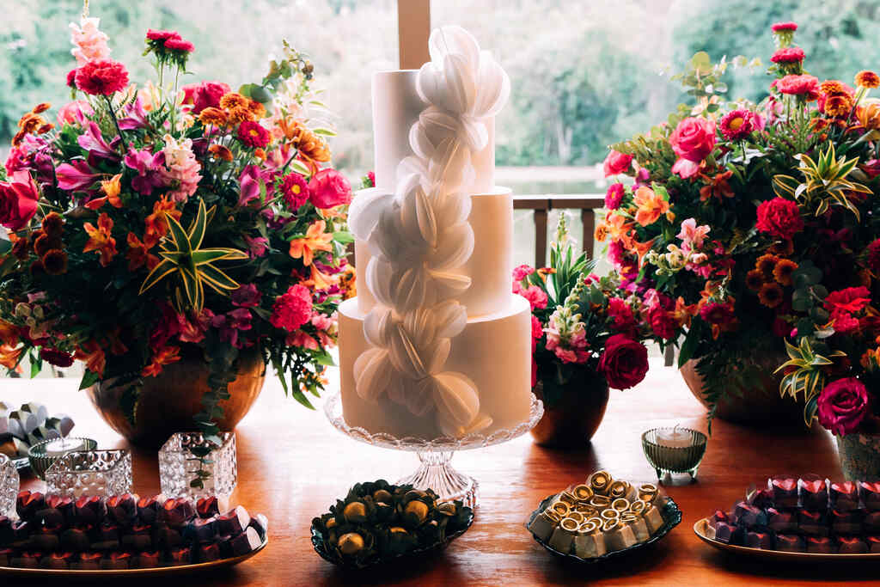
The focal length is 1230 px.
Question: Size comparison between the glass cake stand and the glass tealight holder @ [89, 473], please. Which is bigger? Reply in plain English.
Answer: The glass cake stand wins.

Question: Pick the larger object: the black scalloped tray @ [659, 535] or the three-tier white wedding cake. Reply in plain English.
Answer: The three-tier white wedding cake is the larger one.

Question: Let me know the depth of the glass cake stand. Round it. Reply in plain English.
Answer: About 5 feet from the camera.

